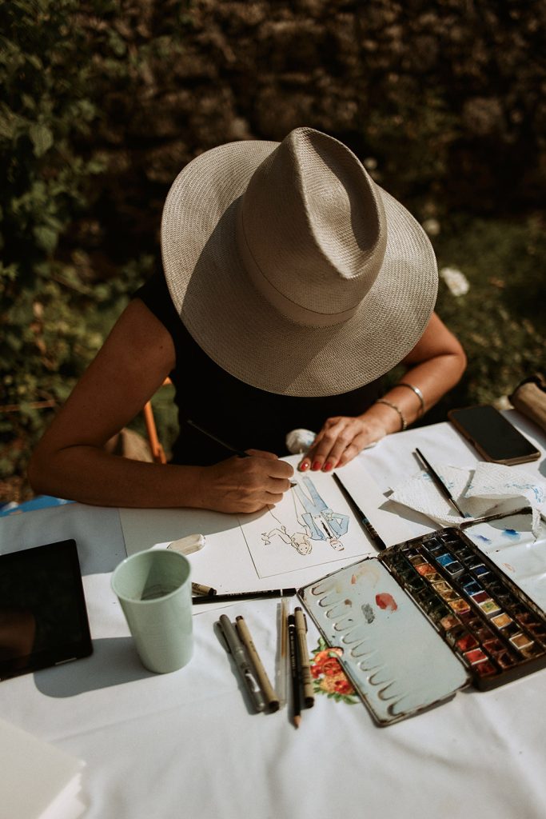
Operator: Which has the larger distance to the camera, the spot at pixel column 24, row 553 or the mint green ceramic cup seen at column 157, row 607?
Robot: spot at pixel column 24, row 553
Operator: Which has the larger distance to the camera, the pencil seen at column 294, row 672 or the paintbrush seen at column 440, row 482?
Robot: paintbrush
Operator: Which has the larger distance to the camera, the spot at pixel column 209, row 597 or the spot at pixel column 194, row 362?
Robot: spot at pixel column 194, row 362
Operator: If you stretched a string from the pencil seen at column 294, row 672 straight to the paintbrush seen at column 440, row 482, how long would it be, in cm?
Robot: 33.9
